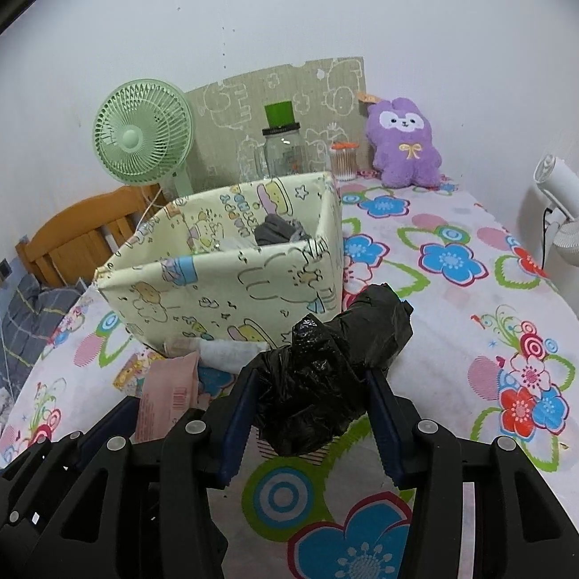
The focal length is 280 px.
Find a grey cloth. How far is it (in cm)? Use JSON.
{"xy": [275, 229], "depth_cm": 26.7}
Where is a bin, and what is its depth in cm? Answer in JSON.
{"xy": [223, 285], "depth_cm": 17.2}
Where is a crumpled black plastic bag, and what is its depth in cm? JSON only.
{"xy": [326, 361], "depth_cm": 10.5}
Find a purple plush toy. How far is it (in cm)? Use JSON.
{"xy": [404, 142], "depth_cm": 42.7}
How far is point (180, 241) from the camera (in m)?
0.297
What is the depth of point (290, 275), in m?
0.161
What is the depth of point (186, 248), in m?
0.306
